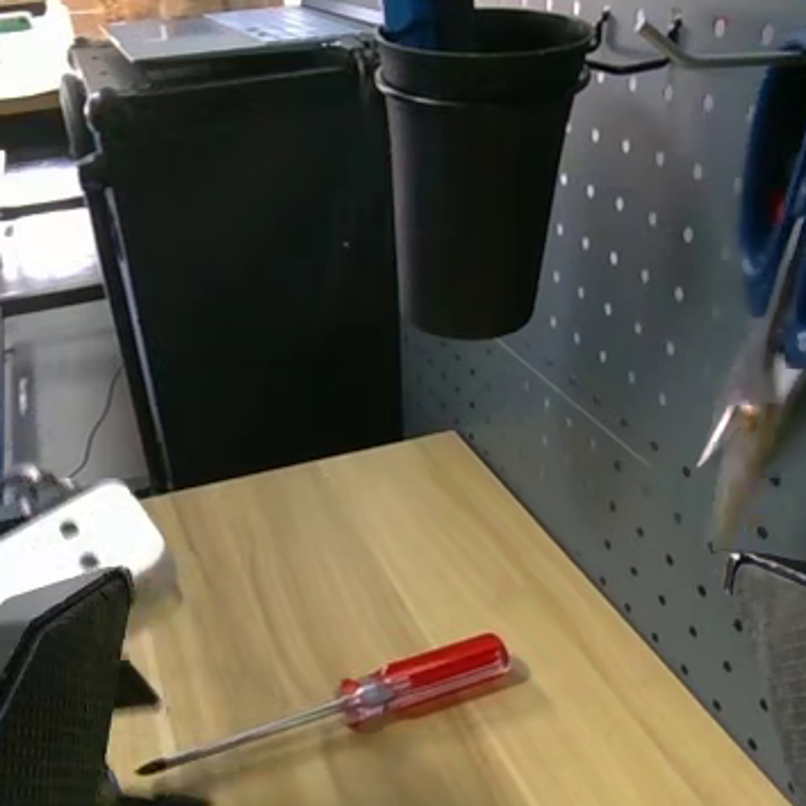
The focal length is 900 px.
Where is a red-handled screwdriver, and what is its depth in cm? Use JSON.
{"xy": [436, 679], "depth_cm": 42.2}
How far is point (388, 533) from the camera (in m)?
0.536
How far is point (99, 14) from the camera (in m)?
1.239
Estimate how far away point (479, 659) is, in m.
0.427
